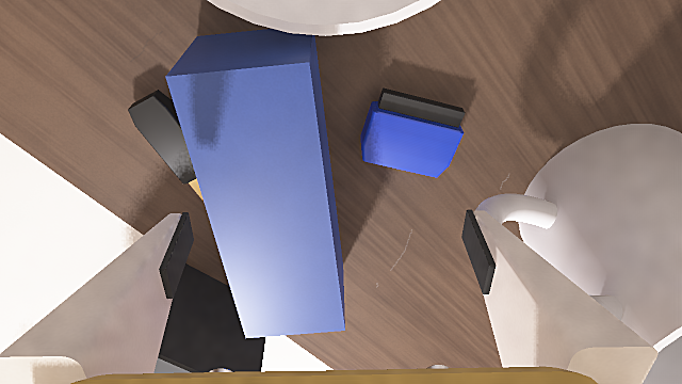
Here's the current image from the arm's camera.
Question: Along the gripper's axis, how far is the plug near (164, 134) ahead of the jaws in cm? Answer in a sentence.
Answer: In the pointing direction, the distance still to close between the jaws and the plug near (164, 134) is 5 cm.

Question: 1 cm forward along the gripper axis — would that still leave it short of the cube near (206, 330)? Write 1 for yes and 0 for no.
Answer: 1

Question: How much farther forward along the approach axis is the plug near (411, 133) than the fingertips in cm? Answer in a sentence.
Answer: In the gripper's forward direction, the gap from the tips to the plug near (411, 133) measures 4 cm.

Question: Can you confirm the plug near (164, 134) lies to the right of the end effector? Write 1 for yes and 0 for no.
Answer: 0

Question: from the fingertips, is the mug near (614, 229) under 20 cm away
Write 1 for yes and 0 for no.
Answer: 1

